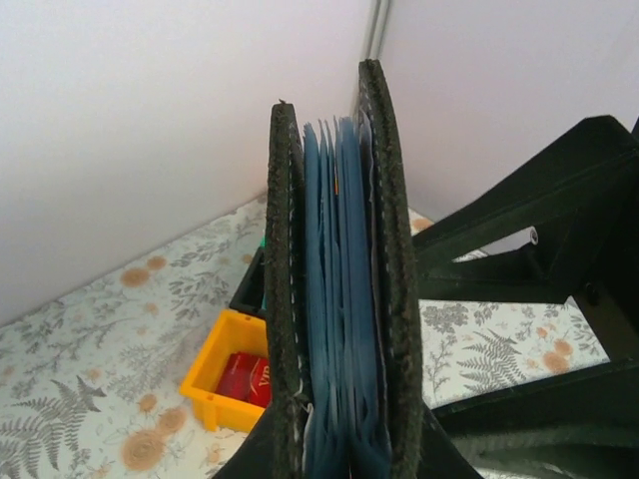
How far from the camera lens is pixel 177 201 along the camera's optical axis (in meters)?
0.702

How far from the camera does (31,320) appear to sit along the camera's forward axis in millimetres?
591

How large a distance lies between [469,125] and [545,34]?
0.196 meters

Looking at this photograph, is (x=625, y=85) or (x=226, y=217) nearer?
(x=625, y=85)

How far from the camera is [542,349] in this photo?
2.185 ft

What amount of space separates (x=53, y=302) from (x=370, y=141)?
26.36 inches

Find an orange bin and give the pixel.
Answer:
(206,387)

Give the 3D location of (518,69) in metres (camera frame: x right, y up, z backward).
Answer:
(0.335, 0.286, -0.706)

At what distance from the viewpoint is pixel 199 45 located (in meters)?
0.576

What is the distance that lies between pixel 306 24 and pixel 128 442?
2.112 ft

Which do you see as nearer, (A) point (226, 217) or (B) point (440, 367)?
(B) point (440, 367)

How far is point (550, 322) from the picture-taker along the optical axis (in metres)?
0.712

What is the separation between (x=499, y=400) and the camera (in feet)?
0.291

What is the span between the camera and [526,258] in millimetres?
152

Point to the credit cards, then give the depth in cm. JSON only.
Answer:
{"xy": [338, 300], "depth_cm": 6.5}

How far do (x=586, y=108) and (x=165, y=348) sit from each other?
2.392 feet

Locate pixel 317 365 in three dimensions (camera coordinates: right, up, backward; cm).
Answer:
(0.0, -1.8, -6.1)

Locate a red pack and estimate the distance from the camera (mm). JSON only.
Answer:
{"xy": [248, 377], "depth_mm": 550}

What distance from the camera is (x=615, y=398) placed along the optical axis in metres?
0.080

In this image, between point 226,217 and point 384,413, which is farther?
point 226,217
